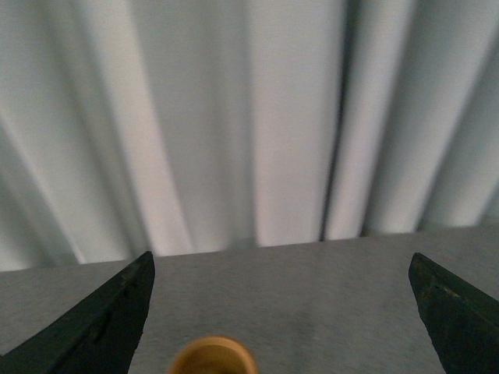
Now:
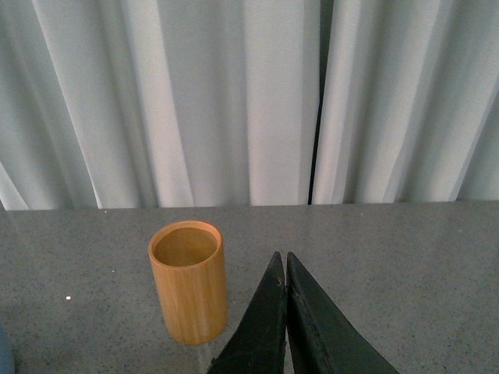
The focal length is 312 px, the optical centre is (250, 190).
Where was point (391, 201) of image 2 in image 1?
[410, 230]
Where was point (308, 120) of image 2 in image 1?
[325, 155]
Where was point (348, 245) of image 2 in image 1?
[376, 298]
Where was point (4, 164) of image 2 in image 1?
out of view
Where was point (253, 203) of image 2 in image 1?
[260, 244]
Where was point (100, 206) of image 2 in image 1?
[83, 261]
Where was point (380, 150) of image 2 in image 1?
[403, 180]
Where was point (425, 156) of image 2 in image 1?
[447, 177]
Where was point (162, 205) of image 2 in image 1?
[156, 254]
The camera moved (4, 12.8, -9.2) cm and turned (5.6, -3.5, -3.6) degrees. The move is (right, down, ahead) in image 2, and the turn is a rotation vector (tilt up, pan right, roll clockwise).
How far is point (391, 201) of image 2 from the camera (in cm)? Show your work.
In image 1: (410, 230)
Lens distortion: small
Without the rotation = (410, 230) rotated by (-5.6, 3.5, 3.6) degrees = (434, 275)
Parallax in y = 275 - 201 = 74 px
Pixels from centre = 275 - 190 = 85 px
Depth = (focal length * move down - pixels from centre * move ahead) / parallax = (312 * 12.8 - 85 * (-9.2)) / 74 = (3993.6 - (-782)) / 74 = 4775.6 / 74 = 64.5 cm
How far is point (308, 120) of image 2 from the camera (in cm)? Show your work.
In image 1: (325, 155)
Lens distortion: small
Without the rotation = (325, 155) rotated by (-5.6, 3.5, 3.6) degrees = (346, 191)
Parallax in y = 191 - 120 = 71 px
Pixels from centre = 191 - 190 = 1 px
Depth = (focal length * move down - pixels from centre * move ahead) / parallax = (312 * 12.8 - 1 * (-9.2)) / 71 = (3993.6 - (-9.2)) / 71 = 4002.8 / 71 = 56.4 cm
